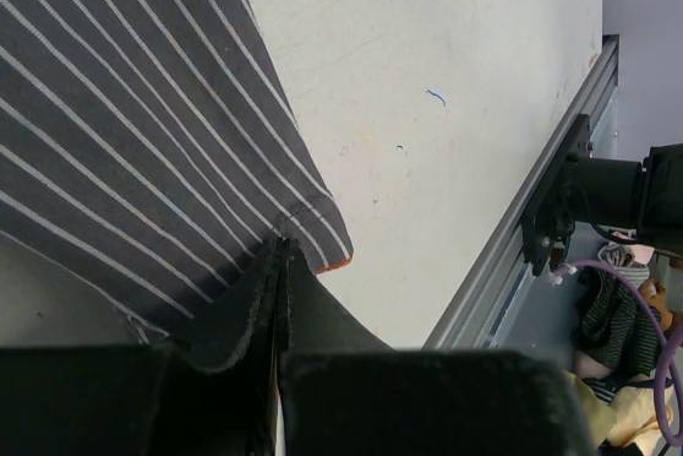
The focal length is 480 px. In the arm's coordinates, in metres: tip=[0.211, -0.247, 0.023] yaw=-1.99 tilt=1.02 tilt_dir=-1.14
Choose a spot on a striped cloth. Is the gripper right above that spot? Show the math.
Striped cloth: at (100, 107)
Where the gripper would land: (244, 232)
Gap right in the picture ~ -0.051 m
Gap up in the picture ~ 0.043 m
Picture right, in the arm's axes = (cos(yaw), sin(yaw)) = (cos(-1.99), sin(-1.99)) = (-0.407, -0.913)
Picture up, in the arm's axes = (-sin(yaw), cos(yaw)) = (0.913, -0.407)
Move = gap right * picture right + gap up * picture up = -0.051 * (-0.407, -0.913) + 0.043 * (0.913, -0.407) = (0.060, 0.029) m
New position = tip + move = (0.211, -0.247) + (0.060, 0.029) = (0.271, -0.218) m
Length of the move = sqrt(0.060**2 + 0.029**2) = 0.067 m
Lined up (within 0.02 m)? 0.067 >= 0.02, so no
